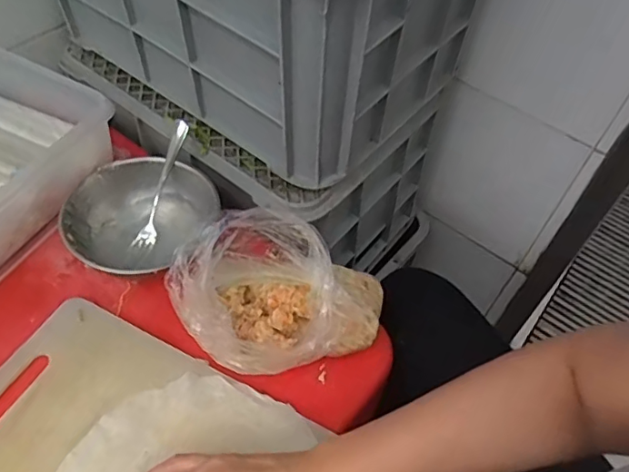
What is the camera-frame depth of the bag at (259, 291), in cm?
55.7
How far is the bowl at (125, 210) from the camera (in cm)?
65.3
